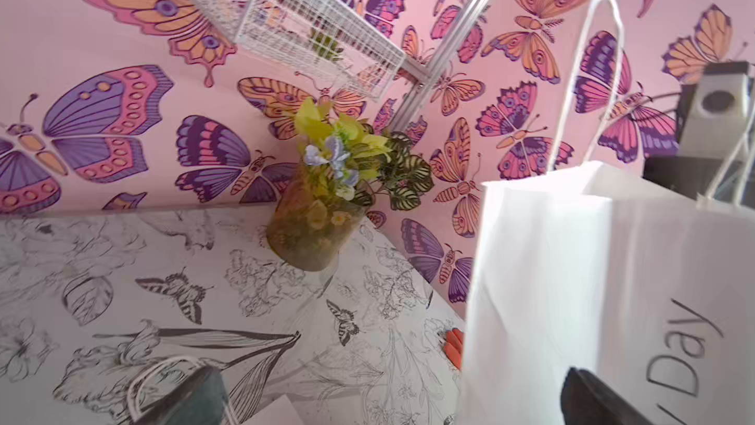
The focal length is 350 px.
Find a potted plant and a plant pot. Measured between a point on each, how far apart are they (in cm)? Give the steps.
Potted plant: pixel (355, 164), depth ≈ 60.4 cm
Plant pot: pixel (314, 223), depth ≈ 62.8 cm
Difference across the image ≈ 12.4 cm
Depth difference = 62.8 − 60.4 = 2.4 cm
Straight-line distance = √(difference across the image² + depth difference²) = √(12.4² + 2.4²) = 12.6 cm
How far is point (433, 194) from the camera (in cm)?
96.0
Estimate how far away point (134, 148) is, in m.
0.50
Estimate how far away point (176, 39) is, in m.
0.46
